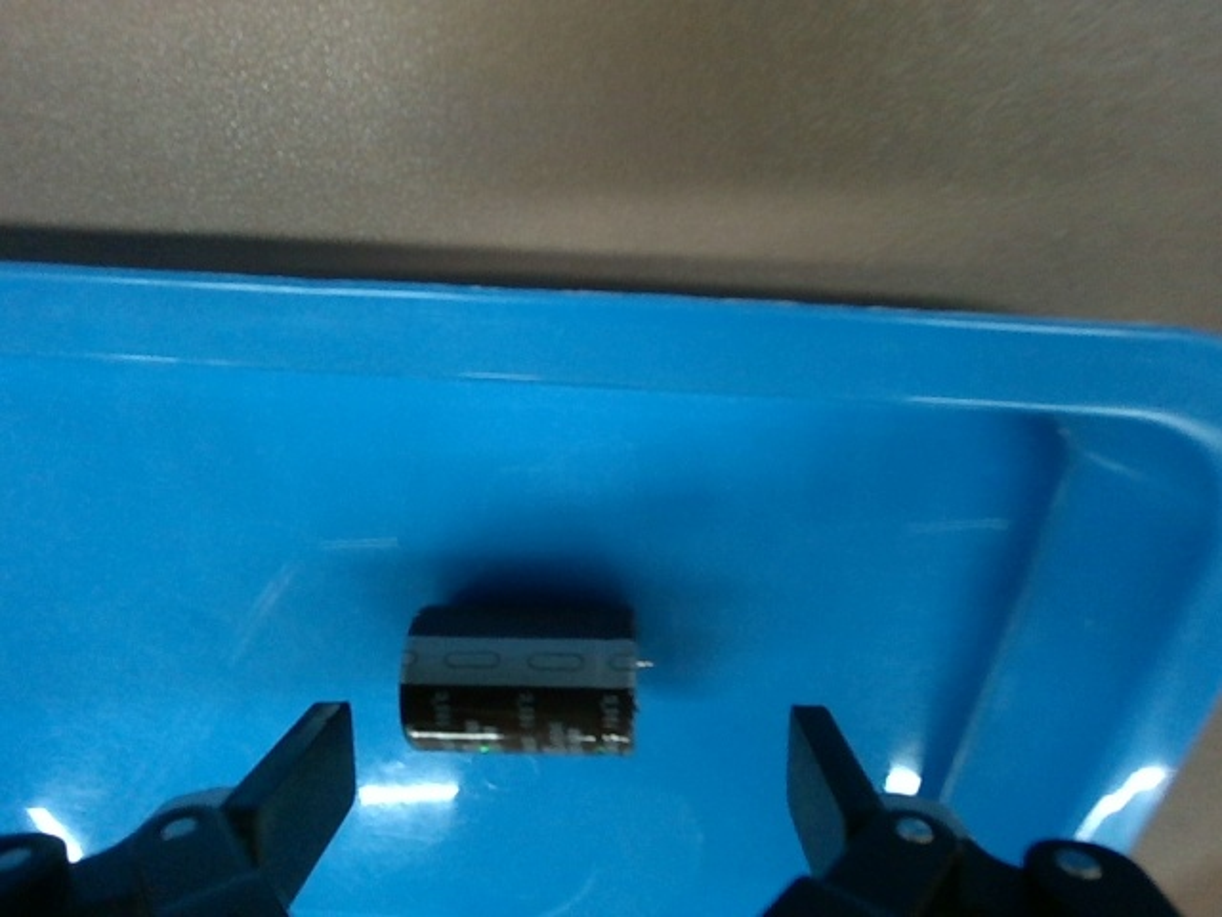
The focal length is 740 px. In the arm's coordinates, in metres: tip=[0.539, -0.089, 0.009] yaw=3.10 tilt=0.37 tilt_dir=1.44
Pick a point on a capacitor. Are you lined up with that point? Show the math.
Capacitor: at (522, 684)
Where the gripper would land: (576, 691)
Error right in the image ~ -0.007 m
Error up in the image ~ 0.027 m
Image right, in the arm's axes = (cos(yaw), sin(yaw)) = (cos(3.10), sin(3.10)) = (-0.999, 0.042)
Image up, in the arm's axes = (-sin(yaw), cos(yaw)) = (-0.042, -0.999)
Move = error right * image right + error up * image up = -0.007 * (-0.999, 0.042) + 0.027 * (-0.042, -0.999) = (0.006, -0.027) m
Goal = tip + move = (0.539, -0.089) + (0.006, -0.027) = (0.545, -0.116) m
Length of the move = sqrt(0.006**2 + (-0.027)**2) = 0.028 m
Lined up (within 0.02 m)? 0.028 >= 0.02, so no
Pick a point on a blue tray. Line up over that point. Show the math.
Blue tray: at (573, 342)
Where the gripper would land: (576, 691)
Error right in the image ~ 0.006 m
Error up in the image ~ 0.097 m
Image right, in the arm's axes = (cos(yaw), sin(yaw)) = (cos(3.10), sin(3.10)) = (-0.999, 0.042)
Image up, in the arm's axes = (-sin(yaw), cos(yaw)) = (-0.042, -0.999)
Move = error right * image right + error up * image up = 0.006 * (-0.999, 0.042) + 0.097 * (-0.042, -0.999) = (-0.010, -0.097) m
Goal = tip + move = (0.539, -0.089) + (-0.010, -0.097) = (0.529, -0.186) m
Length of the move = sqrt((-0.010)**2 + (-0.097)**2) = 0.098 m
Lined up before the move (within 0.02 m)? 0.098 >= 0.02, so no
